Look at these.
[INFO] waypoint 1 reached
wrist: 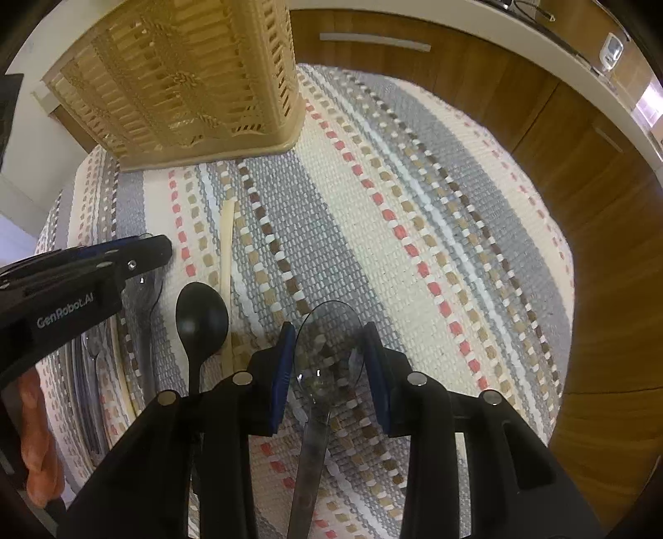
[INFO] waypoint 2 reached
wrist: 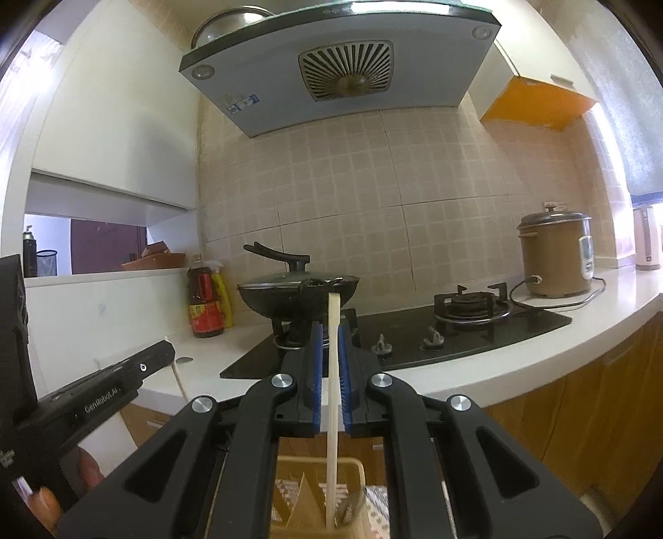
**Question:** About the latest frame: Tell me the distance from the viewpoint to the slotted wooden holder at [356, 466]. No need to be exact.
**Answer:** 153mm

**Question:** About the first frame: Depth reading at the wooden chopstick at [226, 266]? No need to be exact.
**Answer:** 142mm

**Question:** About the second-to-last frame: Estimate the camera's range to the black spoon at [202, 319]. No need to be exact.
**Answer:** 114mm

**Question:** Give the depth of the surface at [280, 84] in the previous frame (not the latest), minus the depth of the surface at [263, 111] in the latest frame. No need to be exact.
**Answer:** -651mm

